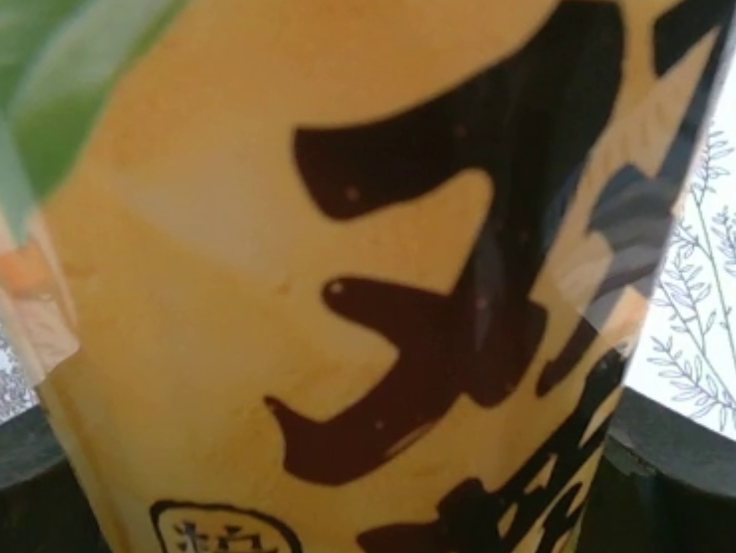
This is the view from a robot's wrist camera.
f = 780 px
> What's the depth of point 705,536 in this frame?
6.6cm.
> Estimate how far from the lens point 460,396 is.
6.2cm.
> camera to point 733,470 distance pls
7.7cm.
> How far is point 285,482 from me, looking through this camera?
6.5cm.
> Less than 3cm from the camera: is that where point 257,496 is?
No.
